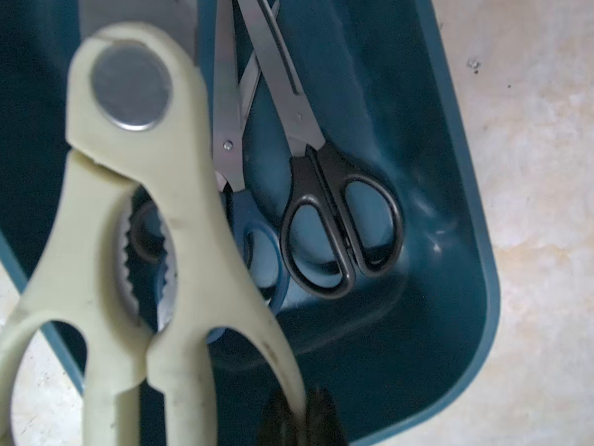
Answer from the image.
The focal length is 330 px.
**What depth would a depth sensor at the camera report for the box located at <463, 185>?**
120 millimetres

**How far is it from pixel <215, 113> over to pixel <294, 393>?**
129 millimetres

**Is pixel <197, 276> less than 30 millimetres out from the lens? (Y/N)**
N

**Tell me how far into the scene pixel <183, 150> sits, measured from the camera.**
72 millimetres

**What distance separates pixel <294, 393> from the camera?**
82 millimetres

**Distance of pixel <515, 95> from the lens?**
178 millimetres

